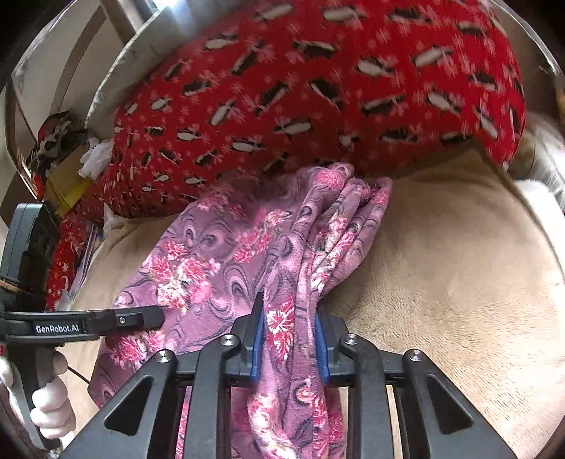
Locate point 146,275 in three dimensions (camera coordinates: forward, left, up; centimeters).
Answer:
(14.9, 11.4, -2.9)

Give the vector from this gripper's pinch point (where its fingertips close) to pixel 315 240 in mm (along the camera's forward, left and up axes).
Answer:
(0, -17, 36)

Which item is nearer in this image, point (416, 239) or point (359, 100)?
point (416, 239)

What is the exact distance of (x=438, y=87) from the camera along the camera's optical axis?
0.529 feet

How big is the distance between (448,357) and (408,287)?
0.213 ft

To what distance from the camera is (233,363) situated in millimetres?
67

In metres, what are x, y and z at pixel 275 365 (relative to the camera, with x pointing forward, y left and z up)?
(0.084, 0.004, -0.055)

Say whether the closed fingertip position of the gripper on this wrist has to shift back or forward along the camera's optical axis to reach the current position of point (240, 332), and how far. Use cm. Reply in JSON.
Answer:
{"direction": "back", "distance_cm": 4.5}

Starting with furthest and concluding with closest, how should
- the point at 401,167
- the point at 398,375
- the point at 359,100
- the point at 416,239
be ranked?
the point at 401,167 > the point at 359,100 > the point at 416,239 > the point at 398,375

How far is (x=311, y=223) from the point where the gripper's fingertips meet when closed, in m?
0.05

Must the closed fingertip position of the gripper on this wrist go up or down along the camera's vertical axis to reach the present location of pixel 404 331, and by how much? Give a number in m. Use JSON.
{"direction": "down", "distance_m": 0.028}

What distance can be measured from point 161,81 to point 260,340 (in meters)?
0.38

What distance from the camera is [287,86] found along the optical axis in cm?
22.4

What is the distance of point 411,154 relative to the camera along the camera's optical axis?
9.72 inches

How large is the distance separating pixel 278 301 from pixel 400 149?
266 mm

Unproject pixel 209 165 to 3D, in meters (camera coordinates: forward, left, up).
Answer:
(0.351, 0.134, 0.132)

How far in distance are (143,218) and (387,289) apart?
594 millimetres

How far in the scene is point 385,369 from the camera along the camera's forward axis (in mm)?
61

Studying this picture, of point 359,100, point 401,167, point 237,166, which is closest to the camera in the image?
point 359,100

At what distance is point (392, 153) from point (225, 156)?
0.26 m

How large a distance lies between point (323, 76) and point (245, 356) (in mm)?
280

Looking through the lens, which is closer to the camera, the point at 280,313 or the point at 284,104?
the point at 280,313

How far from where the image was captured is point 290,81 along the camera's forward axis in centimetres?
21.7

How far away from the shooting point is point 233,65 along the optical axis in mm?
210

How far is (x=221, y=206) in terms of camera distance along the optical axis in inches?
8.43

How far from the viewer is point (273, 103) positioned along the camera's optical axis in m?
0.25

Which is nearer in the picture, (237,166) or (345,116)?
(345,116)
